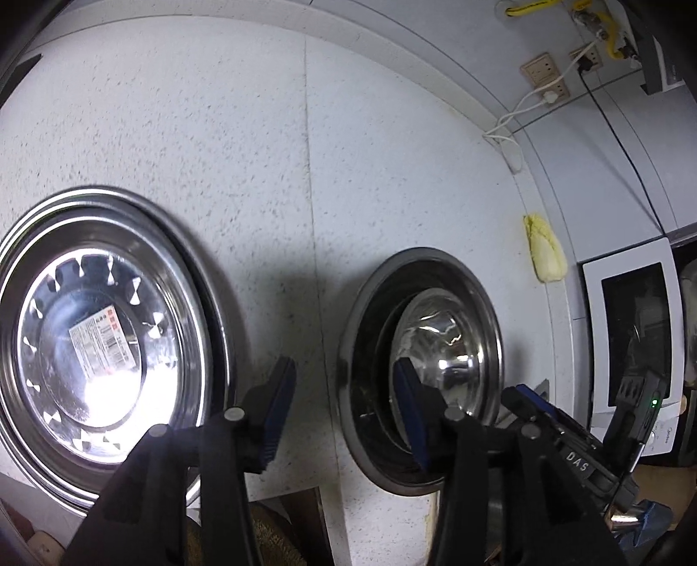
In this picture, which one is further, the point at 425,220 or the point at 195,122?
the point at 425,220

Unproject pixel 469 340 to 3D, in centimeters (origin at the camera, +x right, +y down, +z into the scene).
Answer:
(11.1, 4.2, 21.8)

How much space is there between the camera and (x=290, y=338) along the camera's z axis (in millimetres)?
173

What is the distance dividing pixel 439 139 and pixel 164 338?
42.6 centimetres

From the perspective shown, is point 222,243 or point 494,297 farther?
point 494,297

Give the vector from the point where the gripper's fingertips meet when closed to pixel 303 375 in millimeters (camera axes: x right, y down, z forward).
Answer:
(-28, 20, 42)

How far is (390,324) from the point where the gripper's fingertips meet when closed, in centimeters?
5.4

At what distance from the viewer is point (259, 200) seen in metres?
0.181

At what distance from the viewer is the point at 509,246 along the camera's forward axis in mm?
391

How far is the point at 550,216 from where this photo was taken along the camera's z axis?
47.0 cm

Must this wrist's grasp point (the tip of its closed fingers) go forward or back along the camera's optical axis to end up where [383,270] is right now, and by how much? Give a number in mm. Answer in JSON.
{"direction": "forward", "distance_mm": 31}

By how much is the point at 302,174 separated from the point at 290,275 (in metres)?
0.089

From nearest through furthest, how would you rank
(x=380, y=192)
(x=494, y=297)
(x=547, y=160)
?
1. (x=380, y=192)
2. (x=494, y=297)
3. (x=547, y=160)

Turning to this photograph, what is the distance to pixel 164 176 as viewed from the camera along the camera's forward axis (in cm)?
14.5

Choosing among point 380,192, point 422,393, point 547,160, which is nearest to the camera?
point 422,393

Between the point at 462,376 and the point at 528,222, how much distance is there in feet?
1.483

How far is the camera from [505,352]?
31.8 centimetres

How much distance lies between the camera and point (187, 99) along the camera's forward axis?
0.160m

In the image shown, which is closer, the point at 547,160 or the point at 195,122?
the point at 195,122

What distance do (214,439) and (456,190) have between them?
0.378 meters

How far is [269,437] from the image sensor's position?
0.075 m

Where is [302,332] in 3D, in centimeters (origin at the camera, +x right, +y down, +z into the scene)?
(-2.9, 2.7, 17.8)

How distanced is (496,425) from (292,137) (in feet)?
1.326

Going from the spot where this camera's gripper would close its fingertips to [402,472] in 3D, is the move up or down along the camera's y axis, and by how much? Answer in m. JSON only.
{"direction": "down", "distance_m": 0.084}

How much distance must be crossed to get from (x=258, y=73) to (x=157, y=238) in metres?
0.222

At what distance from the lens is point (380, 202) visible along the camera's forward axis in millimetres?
243

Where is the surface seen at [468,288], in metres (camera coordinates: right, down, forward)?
(0.104, -0.004, 0.210)
